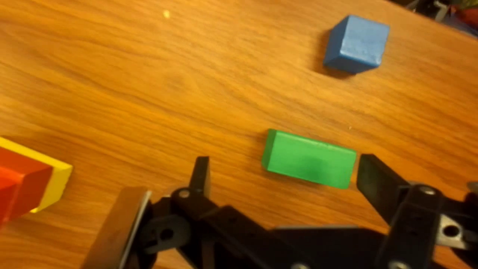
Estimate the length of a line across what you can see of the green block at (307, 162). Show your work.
Actual span ≈ 3.0 cm
Endpoints: (303, 178), (313, 139)
Span in pixels = √((313 - 303)² + (178 - 139)²) = 40 px
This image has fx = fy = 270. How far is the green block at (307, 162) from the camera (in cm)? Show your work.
Distance = focal length × actual span / span in pixels = 270 × 3.0 / 40 = 20.2 cm
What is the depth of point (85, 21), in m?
0.219
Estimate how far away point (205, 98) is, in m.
0.229
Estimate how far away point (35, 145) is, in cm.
22.3
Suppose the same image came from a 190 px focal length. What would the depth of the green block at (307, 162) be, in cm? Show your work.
Distance = focal length × actual span / span in pixels = 190 × 3.0 / 40 = 14.2 cm
